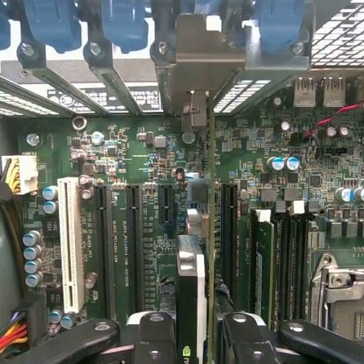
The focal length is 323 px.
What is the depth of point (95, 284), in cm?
21.5
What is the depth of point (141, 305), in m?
0.216
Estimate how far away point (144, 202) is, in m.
0.211
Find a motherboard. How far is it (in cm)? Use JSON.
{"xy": [144, 155], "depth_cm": 20.8}
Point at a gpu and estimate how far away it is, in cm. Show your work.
Pixel: (191, 299)
Opposite edges: (176, 307), (206, 307)
Apparent size = 206 - 176 = 30 px
Physical size ~ 1.2 cm
Distance = focal length * physical size / apparent size = 323 * 1.2 / 30 = 12.9 cm
